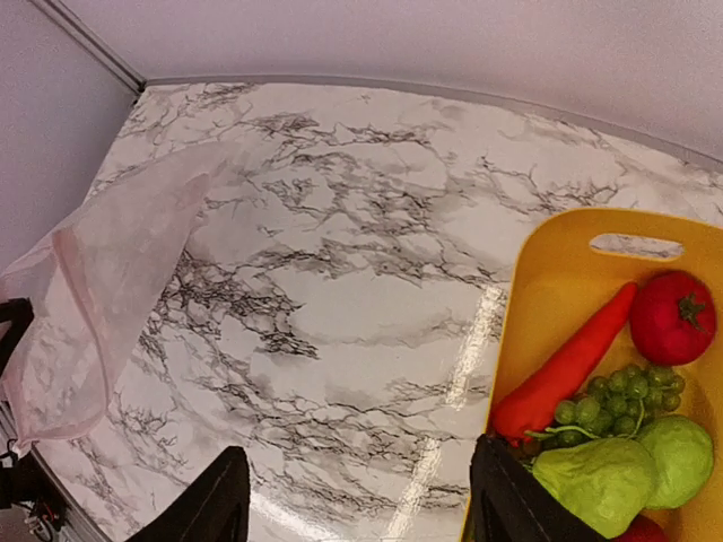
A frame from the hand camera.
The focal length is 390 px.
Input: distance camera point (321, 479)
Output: around 0.337m
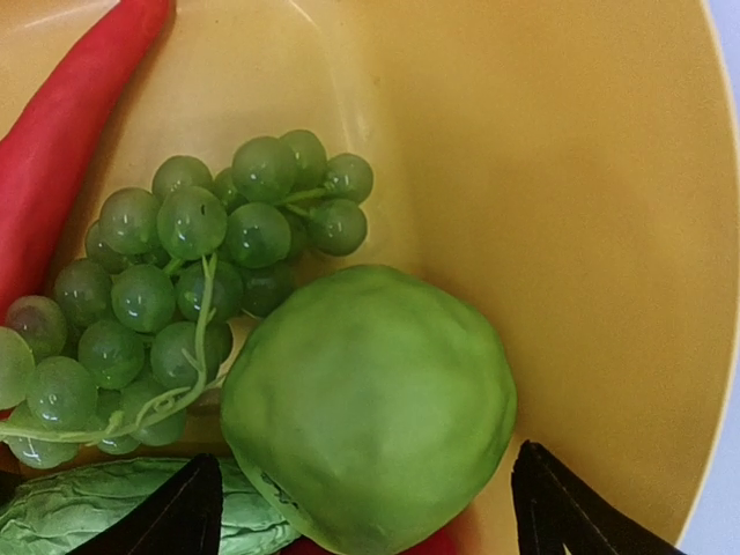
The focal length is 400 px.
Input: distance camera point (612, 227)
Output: around 0.067m
